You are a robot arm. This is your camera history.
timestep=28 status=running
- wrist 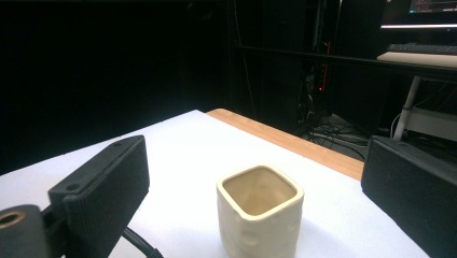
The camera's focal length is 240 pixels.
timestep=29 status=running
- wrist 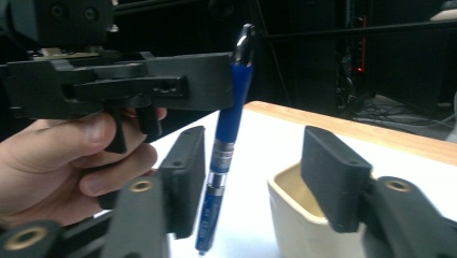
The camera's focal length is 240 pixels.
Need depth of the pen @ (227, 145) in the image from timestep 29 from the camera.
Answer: 12.4 cm.
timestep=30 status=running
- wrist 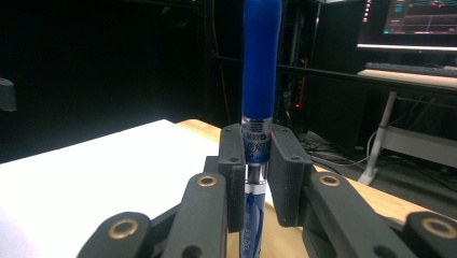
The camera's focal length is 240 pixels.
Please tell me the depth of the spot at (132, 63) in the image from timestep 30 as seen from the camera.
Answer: 119.3 cm.
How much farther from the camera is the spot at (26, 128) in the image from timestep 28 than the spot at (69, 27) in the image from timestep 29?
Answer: 84.2 cm.
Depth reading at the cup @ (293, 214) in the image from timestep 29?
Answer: 18.8 cm.
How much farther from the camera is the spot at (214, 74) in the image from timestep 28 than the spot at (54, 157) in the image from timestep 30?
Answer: 118.0 cm.
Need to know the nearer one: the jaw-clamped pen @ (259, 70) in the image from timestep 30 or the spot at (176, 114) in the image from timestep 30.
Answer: The jaw-clamped pen @ (259, 70) in the image from timestep 30.
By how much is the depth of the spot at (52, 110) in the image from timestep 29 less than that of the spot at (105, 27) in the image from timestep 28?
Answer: 96.6 cm.
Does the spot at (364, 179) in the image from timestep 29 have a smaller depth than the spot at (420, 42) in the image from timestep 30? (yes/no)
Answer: Yes.
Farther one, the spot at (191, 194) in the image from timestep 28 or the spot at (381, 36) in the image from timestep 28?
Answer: The spot at (381, 36) in the image from timestep 28.
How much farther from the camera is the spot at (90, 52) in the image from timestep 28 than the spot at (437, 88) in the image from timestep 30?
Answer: 25.5 cm.
